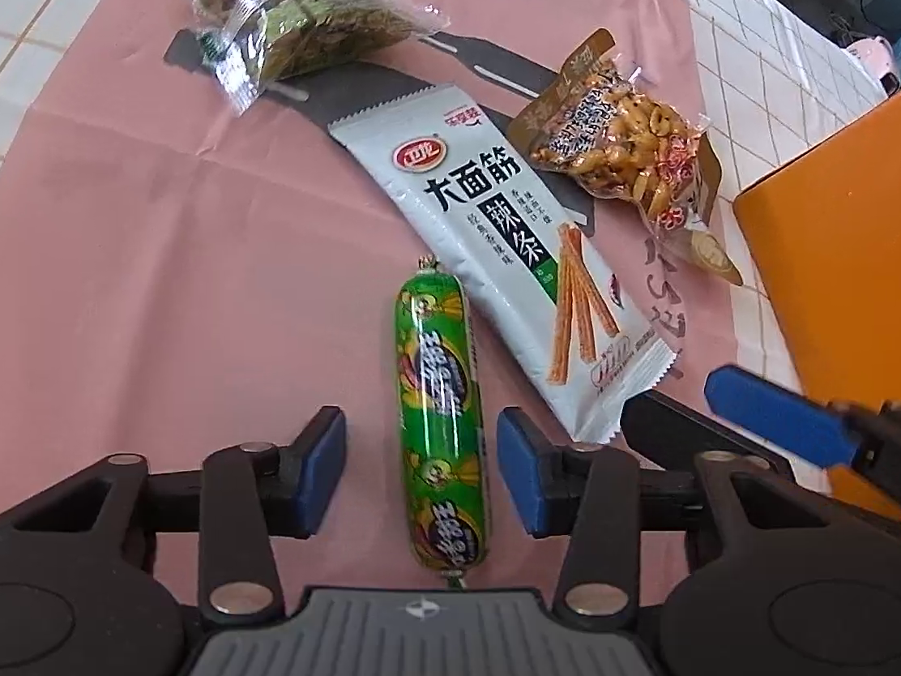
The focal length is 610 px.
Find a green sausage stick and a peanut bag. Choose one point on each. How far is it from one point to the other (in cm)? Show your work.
Green sausage stick: at (441, 425), depth ≈ 14.8 cm
Peanut bag: at (625, 144), depth ≈ 23.0 cm
Offset in the image plane ≈ 12.0 cm
Depth offset = 23.0 - 14.8 = 8.2 cm
Distance = √(offset in the image plane² + depth offset²) = √(12.0² + 8.2²) = 14.5 cm
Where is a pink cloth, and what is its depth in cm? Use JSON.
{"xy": [109, 238], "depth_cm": 15.8}
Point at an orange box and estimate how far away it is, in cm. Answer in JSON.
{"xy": [881, 255], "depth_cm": 20.9}
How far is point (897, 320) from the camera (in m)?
0.205
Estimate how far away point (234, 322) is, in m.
0.165
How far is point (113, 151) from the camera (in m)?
0.167
